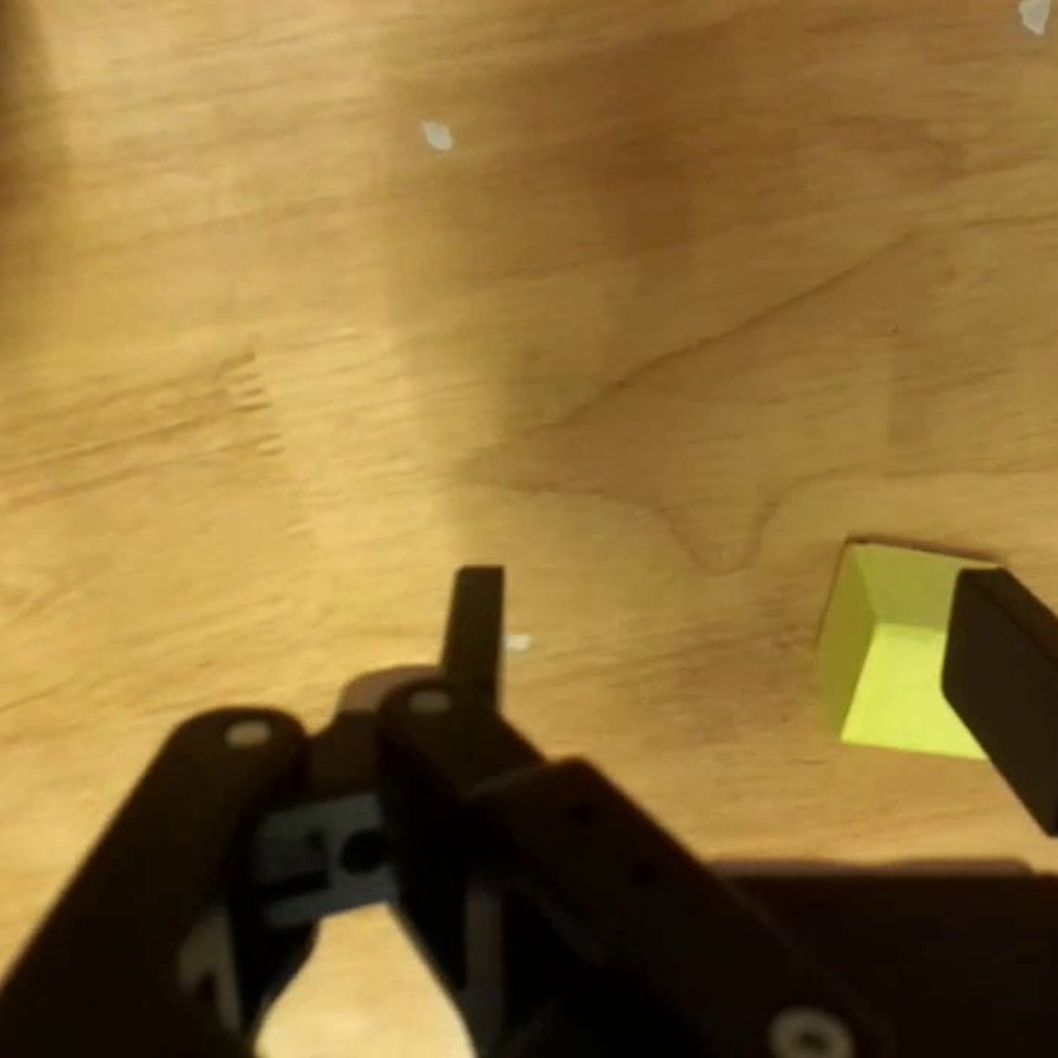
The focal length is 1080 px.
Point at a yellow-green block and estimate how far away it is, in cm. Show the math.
Location: (894, 582)
Opposite edges: (899, 748), (906, 549)
Apparent span = sqrt((906 - 899)^2 + (748 - 549)^2) = 199 px
True span ≈ 4.2 cm
Depth = focal length * true span / apparent span = 1080 * 4.2 / 199 = 22.8 cm
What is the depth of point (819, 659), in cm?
24.4
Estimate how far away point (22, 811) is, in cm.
26.4
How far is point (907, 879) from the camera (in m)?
0.095
